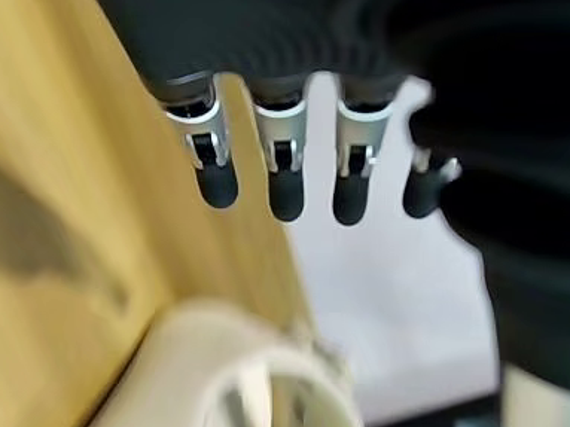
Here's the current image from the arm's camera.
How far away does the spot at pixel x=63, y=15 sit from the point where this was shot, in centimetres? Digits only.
19.0

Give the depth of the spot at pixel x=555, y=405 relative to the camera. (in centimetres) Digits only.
5.5

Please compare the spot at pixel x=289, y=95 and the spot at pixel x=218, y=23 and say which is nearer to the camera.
spot at pixel x=218, y=23

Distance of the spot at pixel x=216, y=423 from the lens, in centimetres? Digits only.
18.4

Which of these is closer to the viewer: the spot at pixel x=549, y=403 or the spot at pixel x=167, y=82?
spot at pixel x=549, y=403

